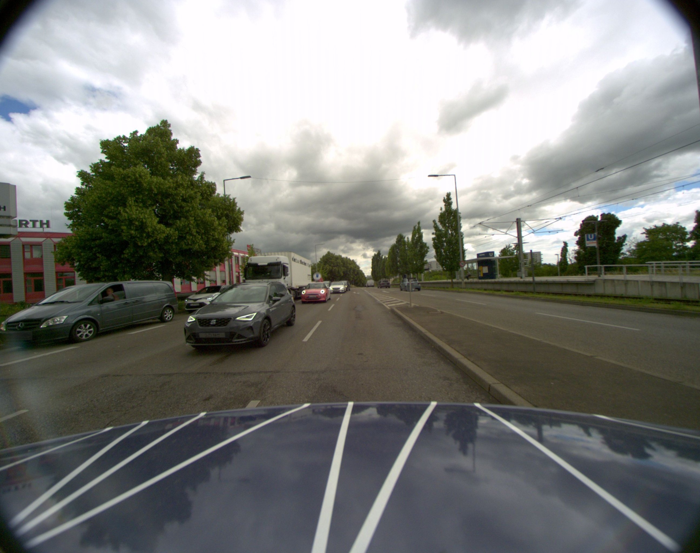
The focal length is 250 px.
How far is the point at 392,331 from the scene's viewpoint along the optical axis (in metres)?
7.57

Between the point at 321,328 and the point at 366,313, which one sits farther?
the point at 366,313

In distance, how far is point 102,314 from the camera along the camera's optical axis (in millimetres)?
7913

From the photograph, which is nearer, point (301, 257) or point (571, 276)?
point (301, 257)

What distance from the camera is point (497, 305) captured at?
12.8 meters

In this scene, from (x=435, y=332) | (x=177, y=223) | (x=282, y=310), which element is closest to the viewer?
(x=435, y=332)

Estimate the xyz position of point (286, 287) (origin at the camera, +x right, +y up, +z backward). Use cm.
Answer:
(-428, -54, -1629)

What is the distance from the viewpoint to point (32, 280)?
25031 millimetres

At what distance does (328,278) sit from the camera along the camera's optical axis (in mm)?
75708

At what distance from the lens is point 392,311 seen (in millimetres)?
10884

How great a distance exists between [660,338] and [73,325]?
50.5 feet

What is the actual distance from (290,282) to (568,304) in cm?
1546

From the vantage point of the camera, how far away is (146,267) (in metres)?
16.0

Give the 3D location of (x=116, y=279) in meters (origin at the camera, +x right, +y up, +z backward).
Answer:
(-12.72, -0.01, -13.32)

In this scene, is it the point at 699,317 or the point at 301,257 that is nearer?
the point at 699,317

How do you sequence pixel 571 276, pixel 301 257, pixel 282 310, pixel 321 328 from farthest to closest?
pixel 571 276, pixel 301 257, pixel 321 328, pixel 282 310

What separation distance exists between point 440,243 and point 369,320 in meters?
19.3

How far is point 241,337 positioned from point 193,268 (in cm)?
1507

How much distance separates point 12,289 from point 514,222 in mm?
52803

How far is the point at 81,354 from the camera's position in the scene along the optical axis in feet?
20.5

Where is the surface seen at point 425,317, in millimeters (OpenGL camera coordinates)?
(2745, -1415, -9098)

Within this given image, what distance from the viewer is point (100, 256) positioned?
1266 cm

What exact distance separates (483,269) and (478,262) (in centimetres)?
140
